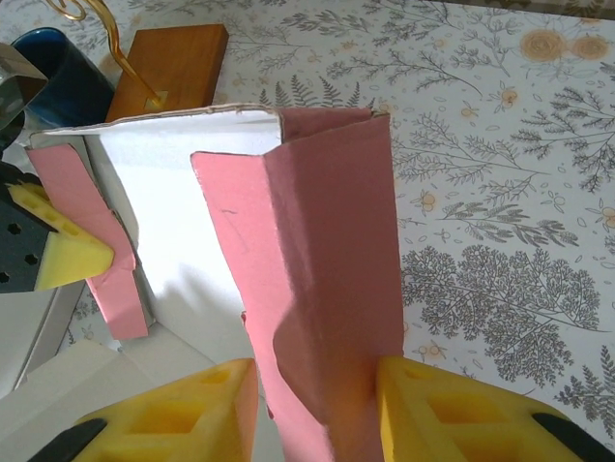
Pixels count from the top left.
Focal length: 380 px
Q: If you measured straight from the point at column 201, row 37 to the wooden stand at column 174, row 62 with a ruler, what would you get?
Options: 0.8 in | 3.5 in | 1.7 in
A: 1.7 in
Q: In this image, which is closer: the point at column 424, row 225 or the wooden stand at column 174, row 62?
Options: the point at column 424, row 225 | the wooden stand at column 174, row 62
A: the point at column 424, row 225
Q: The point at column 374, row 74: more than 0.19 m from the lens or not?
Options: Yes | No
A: Yes
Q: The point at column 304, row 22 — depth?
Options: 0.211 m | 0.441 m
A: 0.441 m
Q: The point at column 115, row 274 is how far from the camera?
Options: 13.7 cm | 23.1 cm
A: 23.1 cm
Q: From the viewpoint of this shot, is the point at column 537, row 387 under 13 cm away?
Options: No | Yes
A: No
